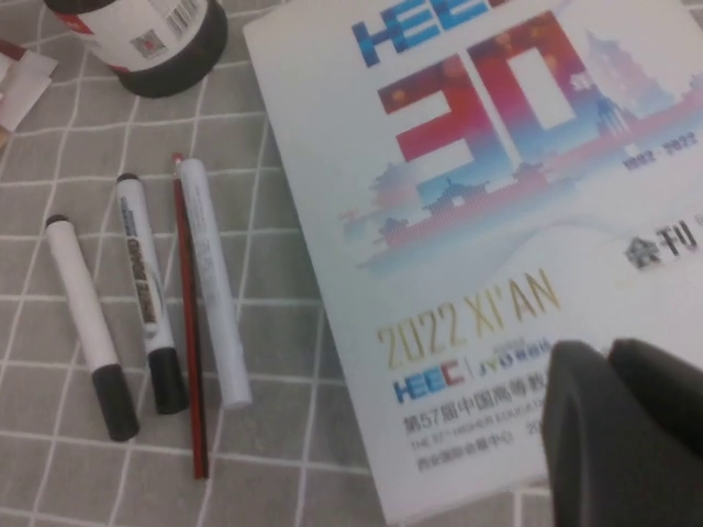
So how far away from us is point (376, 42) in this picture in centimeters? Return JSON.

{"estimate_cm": 37.1}

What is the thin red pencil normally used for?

Writing or drawing

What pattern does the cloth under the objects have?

It is grey with a grid of white lines.

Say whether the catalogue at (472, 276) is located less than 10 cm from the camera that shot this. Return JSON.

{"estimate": false}

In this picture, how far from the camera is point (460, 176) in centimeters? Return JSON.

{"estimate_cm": 32.4}

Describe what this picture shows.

A white printed book with a colourful cover lies on a grey checked cloth beside several markers, a red pencil and a dark container with a label, with a dark gripper at the lower right.

